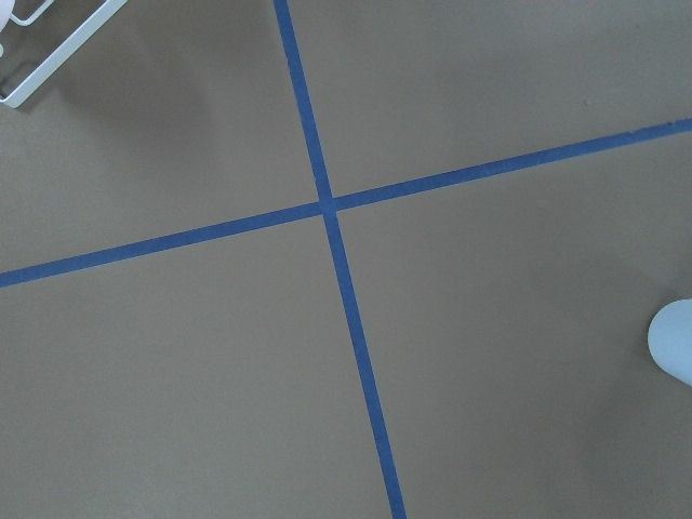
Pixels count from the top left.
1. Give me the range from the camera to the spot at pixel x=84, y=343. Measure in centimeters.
about 36.3 cm
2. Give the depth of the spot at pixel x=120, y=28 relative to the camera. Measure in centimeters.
about 36.4 cm
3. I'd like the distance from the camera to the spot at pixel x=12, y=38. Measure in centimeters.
about 36.1 cm
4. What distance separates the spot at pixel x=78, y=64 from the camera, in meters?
about 0.363 m
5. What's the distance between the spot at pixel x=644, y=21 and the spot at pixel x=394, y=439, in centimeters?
about 36.5 cm
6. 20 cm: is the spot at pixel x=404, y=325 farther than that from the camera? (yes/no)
yes
